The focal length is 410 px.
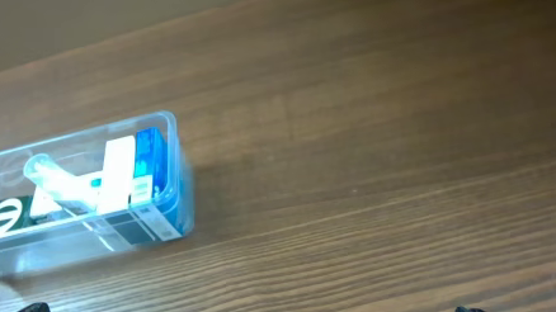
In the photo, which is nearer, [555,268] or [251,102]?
[555,268]

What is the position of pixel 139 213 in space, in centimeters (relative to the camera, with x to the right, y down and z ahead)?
(-15.1, 6.3, 43.8)

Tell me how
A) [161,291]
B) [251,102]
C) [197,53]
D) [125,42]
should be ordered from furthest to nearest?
[125,42]
[197,53]
[251,102]
[161,291]

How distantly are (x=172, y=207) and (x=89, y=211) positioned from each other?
0.311 feet

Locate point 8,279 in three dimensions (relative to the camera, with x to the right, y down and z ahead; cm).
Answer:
(-34.6, 15.8, 50.4)

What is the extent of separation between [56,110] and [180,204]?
37.2 centimetres

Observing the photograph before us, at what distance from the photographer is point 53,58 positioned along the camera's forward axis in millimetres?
796

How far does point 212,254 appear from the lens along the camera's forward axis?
476 mm

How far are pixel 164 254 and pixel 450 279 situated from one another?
0.318m

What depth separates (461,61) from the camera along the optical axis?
1.940 ft

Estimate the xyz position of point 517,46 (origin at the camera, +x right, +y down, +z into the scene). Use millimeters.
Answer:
(333, -153, 590)

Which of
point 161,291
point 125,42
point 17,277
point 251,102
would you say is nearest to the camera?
point 161,291

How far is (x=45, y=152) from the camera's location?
50.8 centimetres

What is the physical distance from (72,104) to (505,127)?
65.8 cm

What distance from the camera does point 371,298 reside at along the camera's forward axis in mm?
413

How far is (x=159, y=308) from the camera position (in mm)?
446

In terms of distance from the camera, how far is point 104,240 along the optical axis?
0.468 m

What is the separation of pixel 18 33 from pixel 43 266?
1.613ft

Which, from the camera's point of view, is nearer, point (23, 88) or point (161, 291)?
point (161, 291)

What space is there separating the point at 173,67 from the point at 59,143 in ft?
0.856

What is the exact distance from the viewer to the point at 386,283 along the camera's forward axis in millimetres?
420

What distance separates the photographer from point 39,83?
755 millimetres
